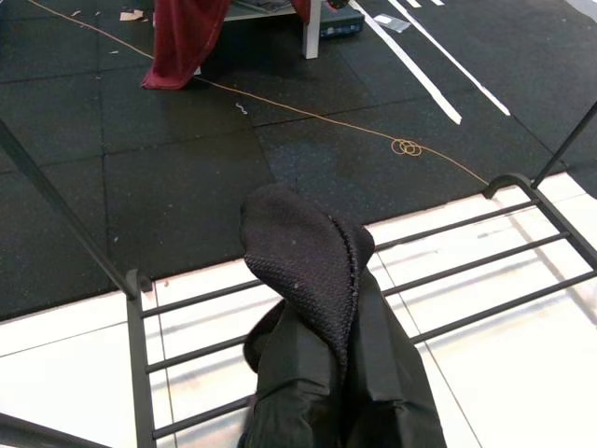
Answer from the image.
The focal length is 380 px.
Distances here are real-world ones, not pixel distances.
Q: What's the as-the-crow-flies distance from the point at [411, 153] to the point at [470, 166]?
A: 0.175 m
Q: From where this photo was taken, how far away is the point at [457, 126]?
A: 1.213 m
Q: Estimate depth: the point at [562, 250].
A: 0.968 m
